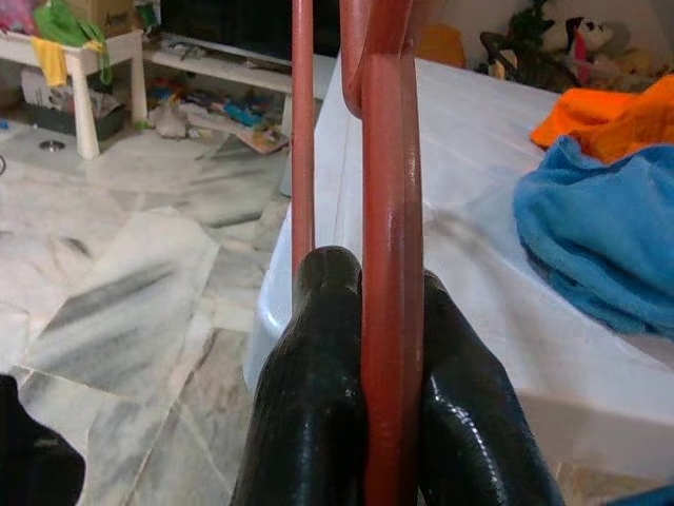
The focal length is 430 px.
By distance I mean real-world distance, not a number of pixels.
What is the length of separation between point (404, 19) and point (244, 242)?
1.282 metres

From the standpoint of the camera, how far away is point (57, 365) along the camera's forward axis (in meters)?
0.868

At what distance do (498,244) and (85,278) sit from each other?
3.563 feet

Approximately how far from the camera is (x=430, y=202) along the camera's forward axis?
27.5 cm

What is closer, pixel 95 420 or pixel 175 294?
pixel 95 420

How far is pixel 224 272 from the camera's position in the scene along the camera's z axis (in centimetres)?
118.6

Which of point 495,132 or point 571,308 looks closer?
point 571,308

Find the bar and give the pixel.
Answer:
(392,265)

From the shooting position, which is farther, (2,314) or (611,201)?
(2,314)

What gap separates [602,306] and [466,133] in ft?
0.853

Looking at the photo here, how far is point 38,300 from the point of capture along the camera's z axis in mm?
977

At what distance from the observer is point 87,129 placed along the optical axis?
142.7cm

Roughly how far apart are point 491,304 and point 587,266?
5.8 centimetres

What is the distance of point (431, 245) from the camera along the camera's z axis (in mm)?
231

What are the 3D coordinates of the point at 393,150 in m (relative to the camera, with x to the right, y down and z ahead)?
(0.008, -0.015, 0.063)

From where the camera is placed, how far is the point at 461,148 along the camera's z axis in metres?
0.387

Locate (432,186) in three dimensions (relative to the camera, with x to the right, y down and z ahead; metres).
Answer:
(0.062, -0.047, 0.297)

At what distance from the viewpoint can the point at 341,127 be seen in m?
0.355
